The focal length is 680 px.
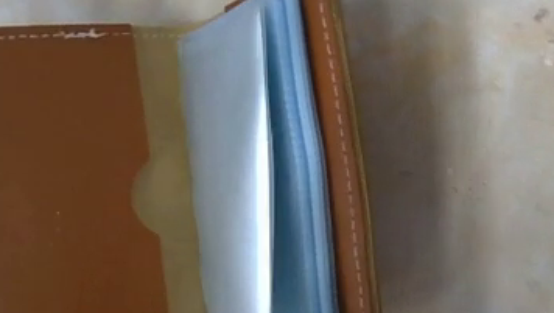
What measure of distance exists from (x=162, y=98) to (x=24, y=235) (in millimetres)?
54

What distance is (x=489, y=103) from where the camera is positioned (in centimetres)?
15.5

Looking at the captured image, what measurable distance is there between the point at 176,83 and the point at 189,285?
0.058 meters

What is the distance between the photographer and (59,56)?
191 millimetres

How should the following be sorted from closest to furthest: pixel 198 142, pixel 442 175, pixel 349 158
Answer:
1. pixel 349 158
2. pixel 442 175
3. pixel 198 142

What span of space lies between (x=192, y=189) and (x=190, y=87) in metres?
0.028

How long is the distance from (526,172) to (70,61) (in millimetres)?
123

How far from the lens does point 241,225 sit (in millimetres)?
161

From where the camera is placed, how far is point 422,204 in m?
0.167

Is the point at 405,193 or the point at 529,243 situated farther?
the point at 405,193

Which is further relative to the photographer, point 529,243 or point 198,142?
point 198,142

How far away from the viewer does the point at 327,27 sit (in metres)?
0.144

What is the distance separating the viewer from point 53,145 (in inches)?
7.44

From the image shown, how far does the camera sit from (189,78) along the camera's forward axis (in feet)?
0.621

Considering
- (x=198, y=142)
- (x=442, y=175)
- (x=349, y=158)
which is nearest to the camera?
(x=349, y=158)

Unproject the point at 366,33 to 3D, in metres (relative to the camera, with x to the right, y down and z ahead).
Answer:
(0.023, -0.031, 0.177)

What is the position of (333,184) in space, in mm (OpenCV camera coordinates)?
(12, 6, 146)

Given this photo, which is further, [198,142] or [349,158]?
[198,142]

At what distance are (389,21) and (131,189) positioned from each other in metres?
0.084

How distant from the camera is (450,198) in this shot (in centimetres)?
16.2

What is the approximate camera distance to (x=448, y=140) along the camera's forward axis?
0.162 m

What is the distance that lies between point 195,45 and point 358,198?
6.9 centimetres

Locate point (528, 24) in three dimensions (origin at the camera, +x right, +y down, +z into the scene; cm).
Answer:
(5.5, -2.9, 14.8)
